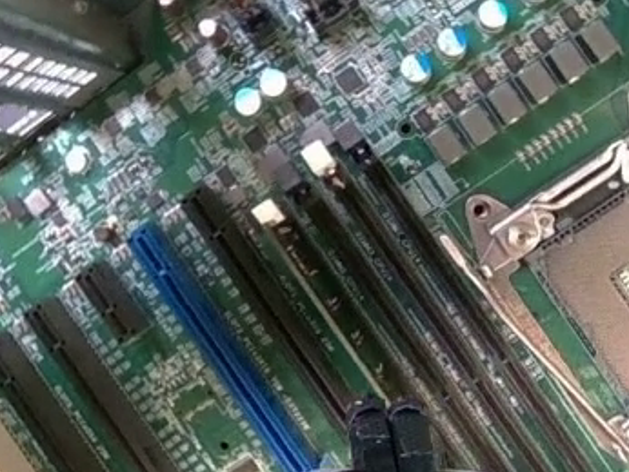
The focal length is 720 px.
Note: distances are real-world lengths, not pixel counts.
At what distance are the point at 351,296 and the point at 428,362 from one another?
0.098 feet

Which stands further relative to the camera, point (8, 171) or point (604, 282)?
point (8, 171)

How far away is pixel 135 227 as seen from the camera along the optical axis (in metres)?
0.226

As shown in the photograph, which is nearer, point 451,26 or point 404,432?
point 404,432

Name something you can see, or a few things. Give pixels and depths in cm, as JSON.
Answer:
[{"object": "motherboard", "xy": [517, 91], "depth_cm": 20.6}]

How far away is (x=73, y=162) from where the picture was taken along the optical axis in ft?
0.735

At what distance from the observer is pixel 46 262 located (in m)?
0.230

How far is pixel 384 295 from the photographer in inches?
8.39

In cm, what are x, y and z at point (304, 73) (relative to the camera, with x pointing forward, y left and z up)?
(21.5, 0.3, 4.9)

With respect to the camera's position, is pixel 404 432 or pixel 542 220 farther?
pixel 542 220

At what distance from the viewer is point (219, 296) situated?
22.4 cm

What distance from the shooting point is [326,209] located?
0.212 m

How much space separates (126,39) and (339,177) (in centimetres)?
7.9

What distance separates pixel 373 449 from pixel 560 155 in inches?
4.51

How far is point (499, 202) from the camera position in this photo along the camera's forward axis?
21.0cm

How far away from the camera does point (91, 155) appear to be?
0.226 m

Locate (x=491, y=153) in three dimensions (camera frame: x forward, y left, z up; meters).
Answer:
(0.209, -0.052, 0.024)

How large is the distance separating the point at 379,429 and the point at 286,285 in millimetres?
84
